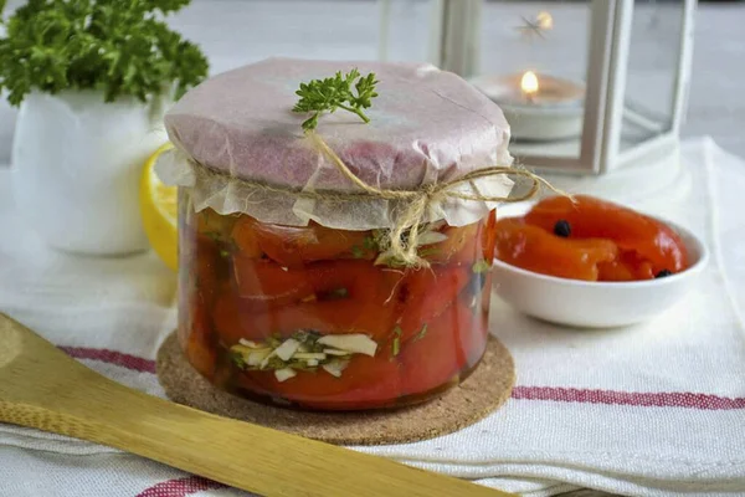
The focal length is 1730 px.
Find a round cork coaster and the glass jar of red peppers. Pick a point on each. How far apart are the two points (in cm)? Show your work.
Round cork coaster: pixel (350, 425), depth: about 50.3 cm
Glass jar of red peppers: pixel (335, 230), depth: about 48.1 cm
Difference in the image plane: about 5.7 cm
Depth difference = 50.3 - 48.1 = 2.2 cm
Straight-line distance = sqrt(difference in the image plane^2 + depth difference^2) = sqrt(5.7^2 + 2.2^2) = 6.1 cm
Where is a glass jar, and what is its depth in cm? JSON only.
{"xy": [330, 310], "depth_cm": 48.7}
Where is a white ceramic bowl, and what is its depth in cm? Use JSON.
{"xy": [597, 293], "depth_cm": 55.1}
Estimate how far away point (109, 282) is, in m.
0.604
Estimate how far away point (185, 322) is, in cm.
52.8
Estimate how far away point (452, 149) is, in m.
0.480
